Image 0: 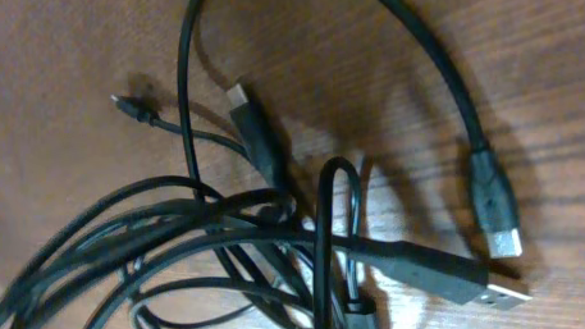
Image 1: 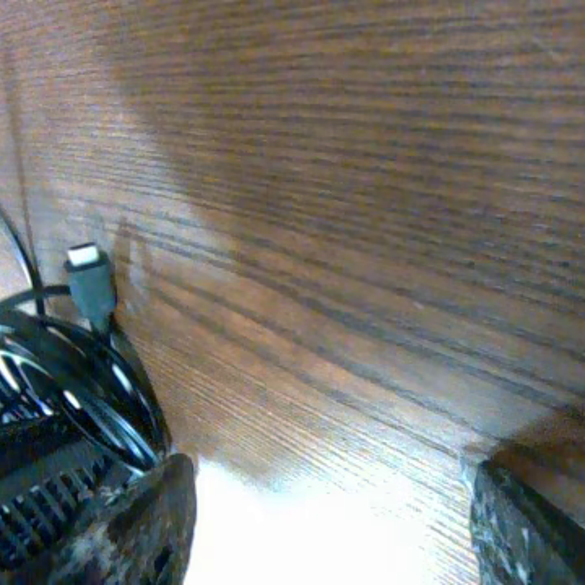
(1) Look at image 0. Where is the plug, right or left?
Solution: right
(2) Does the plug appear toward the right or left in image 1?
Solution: left
